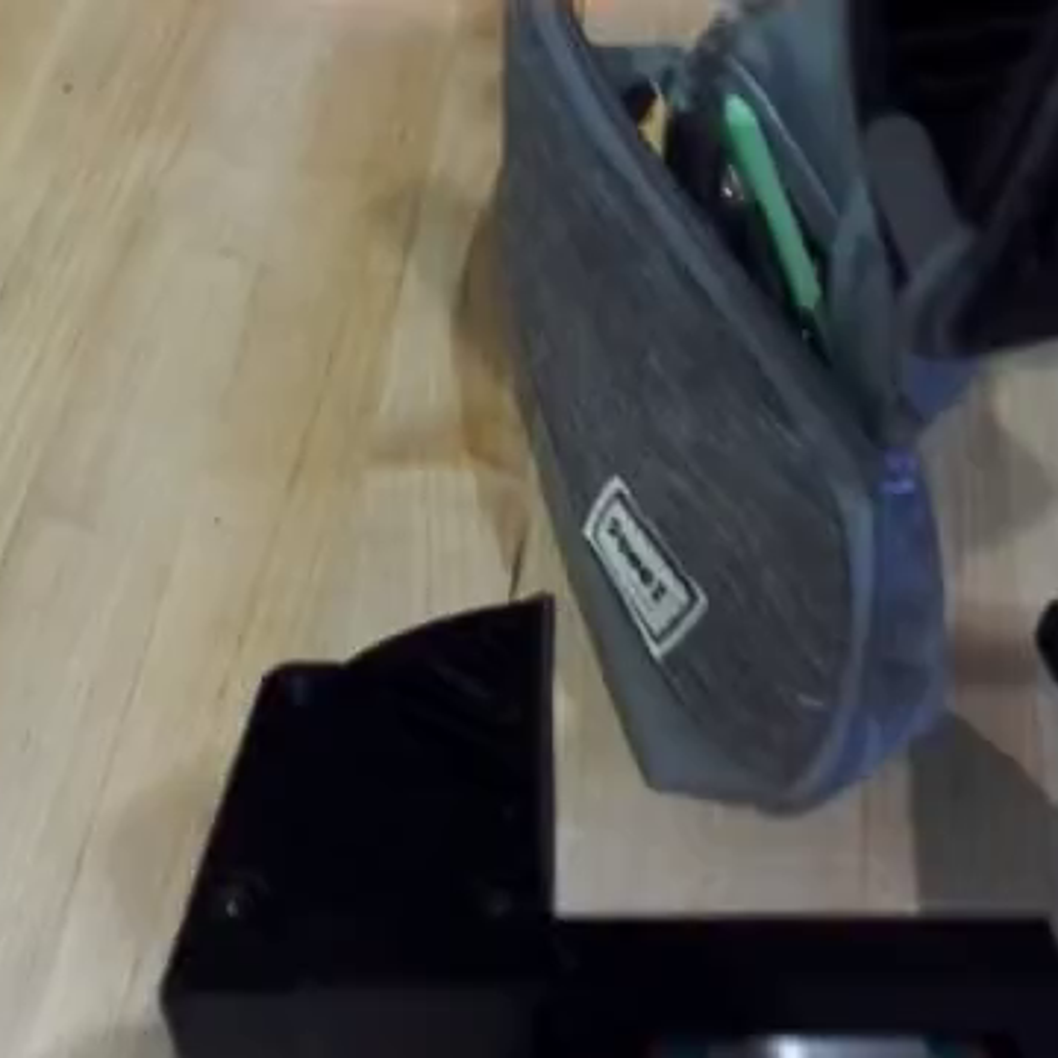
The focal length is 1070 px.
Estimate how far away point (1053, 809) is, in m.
0.26
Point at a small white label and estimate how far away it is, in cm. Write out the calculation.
Pixel: (662, 592)
Edges: (601, 491), (684, 634)
Size in pixels = √((684 − 601)² + (634 − 491)²) = 165 px
Actual size ≈ 3.9 cm
Depth = focal length × actual size / size in pixels = 1070 × 3.9 / 165 = 25.3 cm
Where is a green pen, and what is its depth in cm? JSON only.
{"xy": [747, 145], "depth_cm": 30.4}
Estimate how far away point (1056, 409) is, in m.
0.32
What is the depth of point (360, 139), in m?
0.37
